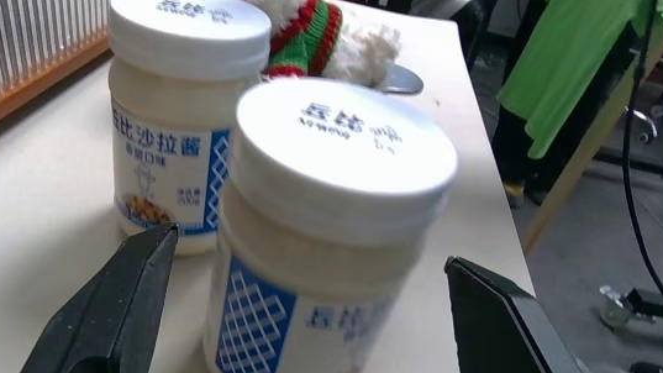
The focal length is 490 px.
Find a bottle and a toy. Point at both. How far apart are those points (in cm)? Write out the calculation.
Bottle: at (342, 172), depth ≈ 12.1 cm
Toy: at (321, 40), depth ≈ 33.7 cm
Gap in the image plane ≈ 11.3 cm
Depth gap = 33.7 - 12.1 = 21.6 cm
Straight-line distance = sqrt(gap in the image plane^2 + depth gap^2) = sqrt(11.3^2 + 21.6^2) = 24.4 cm
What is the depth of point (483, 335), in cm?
9.2
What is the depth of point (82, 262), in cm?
22.6
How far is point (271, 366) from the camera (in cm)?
15.6
